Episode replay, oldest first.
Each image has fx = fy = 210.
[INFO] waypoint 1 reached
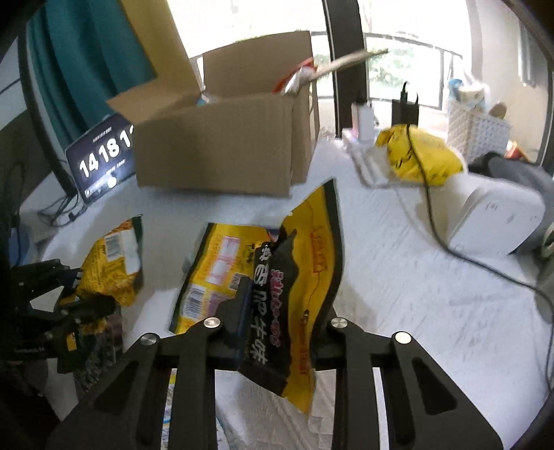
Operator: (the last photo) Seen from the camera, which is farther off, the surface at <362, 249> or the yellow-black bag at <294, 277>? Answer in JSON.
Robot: {"value": "surface at <362, 249>"}
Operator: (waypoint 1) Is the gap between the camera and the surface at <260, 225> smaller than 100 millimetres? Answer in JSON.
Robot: {"value": false}
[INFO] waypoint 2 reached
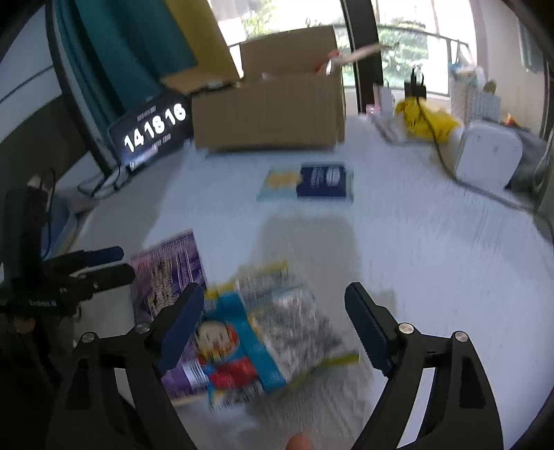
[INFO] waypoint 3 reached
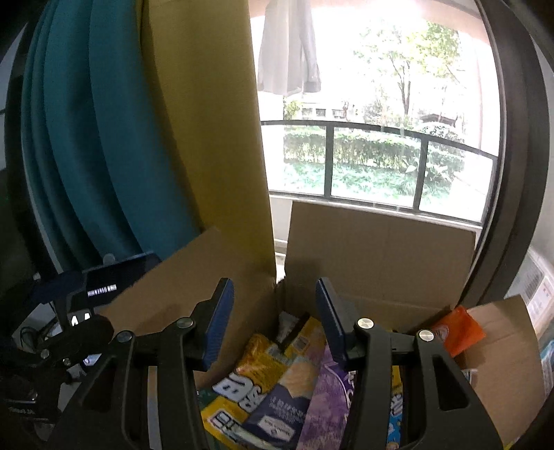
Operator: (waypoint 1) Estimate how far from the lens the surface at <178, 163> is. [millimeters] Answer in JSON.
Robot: {"value_mm": 267}
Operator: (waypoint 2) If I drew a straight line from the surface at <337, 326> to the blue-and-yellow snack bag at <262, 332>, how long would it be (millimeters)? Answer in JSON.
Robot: {"value_mm": 58}
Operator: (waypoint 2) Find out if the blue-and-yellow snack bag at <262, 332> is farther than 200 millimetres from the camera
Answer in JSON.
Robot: {"value": false}
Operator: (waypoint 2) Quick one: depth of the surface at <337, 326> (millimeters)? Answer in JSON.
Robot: {"value_mm": 147}
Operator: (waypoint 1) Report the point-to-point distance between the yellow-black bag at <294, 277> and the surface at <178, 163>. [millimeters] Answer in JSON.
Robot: {"value_mm": 250}
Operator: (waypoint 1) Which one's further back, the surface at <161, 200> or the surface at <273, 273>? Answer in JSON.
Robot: {"value": "surface at <161, 200>"}
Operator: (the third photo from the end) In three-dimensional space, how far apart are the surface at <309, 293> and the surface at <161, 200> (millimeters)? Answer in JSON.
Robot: {"value_mm": 320}
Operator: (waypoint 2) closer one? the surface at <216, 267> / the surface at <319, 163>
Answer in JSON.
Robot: {"value": "surface at <216, 267>"}
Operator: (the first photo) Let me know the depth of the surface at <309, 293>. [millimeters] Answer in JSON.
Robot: {"value_mm": 85}
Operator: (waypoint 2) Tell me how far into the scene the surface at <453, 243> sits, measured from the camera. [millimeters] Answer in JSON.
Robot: {"value_mm": 158}
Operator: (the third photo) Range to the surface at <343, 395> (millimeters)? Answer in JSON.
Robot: {"value_mm": 136}
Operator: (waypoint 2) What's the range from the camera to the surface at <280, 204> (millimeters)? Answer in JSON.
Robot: {"value_mm": 261}
